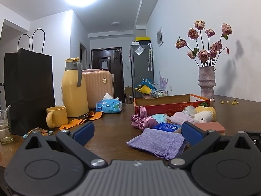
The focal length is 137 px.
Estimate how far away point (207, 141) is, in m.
0.08
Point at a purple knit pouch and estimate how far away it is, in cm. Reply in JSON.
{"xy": [157, 140], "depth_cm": 29.6}
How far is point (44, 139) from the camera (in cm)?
7.3
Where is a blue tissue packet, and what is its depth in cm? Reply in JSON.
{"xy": [166, 127], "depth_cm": 39.0}
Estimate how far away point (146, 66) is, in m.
3.37
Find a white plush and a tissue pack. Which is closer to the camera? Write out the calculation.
White plush: pixel (203, 116), depth ~ 41.1 cm
Tissue pack: pixel (108, 105), depth ~ 69.0 cm
Compare the depths: 41.1 < 69.0
Answer: white plush
